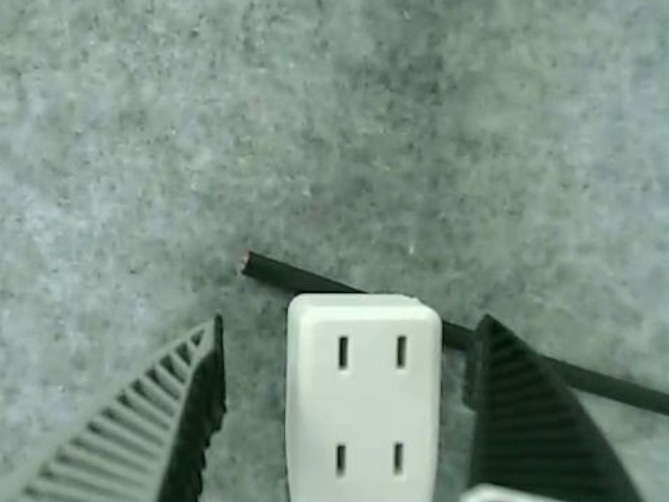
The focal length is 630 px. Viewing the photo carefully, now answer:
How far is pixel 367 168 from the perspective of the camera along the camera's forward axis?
15.1 centimetres

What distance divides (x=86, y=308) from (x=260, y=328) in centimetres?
3.9

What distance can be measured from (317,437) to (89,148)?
79 mm

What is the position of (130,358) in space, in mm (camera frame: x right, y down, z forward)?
(-45, 24, 138)

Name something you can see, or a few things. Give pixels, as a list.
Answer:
- cut cord [595, 381]

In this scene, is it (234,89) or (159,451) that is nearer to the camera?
(159,451)

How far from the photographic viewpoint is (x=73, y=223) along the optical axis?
135mm

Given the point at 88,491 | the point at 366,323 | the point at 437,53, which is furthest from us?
the point at 437,53

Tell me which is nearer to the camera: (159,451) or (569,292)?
(159,451)

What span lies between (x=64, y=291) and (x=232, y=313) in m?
0.037

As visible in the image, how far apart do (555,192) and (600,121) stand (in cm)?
2.2

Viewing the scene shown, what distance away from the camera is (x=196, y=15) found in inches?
5.57

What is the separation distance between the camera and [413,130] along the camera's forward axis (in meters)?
0.153

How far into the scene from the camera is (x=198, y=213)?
141 mm

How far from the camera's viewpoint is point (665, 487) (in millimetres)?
169

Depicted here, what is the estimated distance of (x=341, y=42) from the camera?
0.490 ft

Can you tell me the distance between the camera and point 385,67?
15.2cm

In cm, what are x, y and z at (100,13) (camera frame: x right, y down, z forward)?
(-5.3, -5.4, 13.6)
